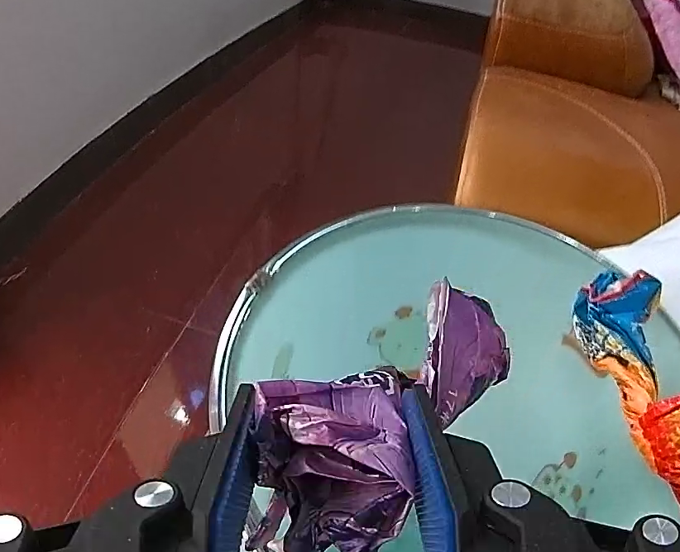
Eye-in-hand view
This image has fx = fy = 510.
Question: What's the camera's distance to the point at column 626, row 436, in centimeters? Reply in plain English.
Answer: Roughly 24 cm.

Question: What is the depth value of the round pale-green metal basin at column 330, row 301, in centimeters? Reply in plain English.
Answer: Approximately 26 cm.

Question: Length of the straight line joining the point at column 672, row 254 and the crumpled purple foil wrapper at column 355, row 458, in centimeters? Reply in plain English.
Answer: Looks like 30 cm.

Question: How far is the point at column 672, row 254 from me, looking through this camera, in centimeters? Reply in plain English.
Answer: Somewhere near 30 cm.

Question: Let me know whether the crumpled purple foil wrapper at column 355, row 458 is farther from the camera than 20 cm. Answer yes or no.
Answer: No

Question: How far off is the point at column 626, row 436 from the round pale-green metal basin at column 330, row 301, in centimeters? Reply in plain English.
Answer: Looks like 18 cm.

Question: Depth to the point at column 42, row 136, please. Answer in centimeters. Reply in plain English.
Answer: Roughly 100 cm.

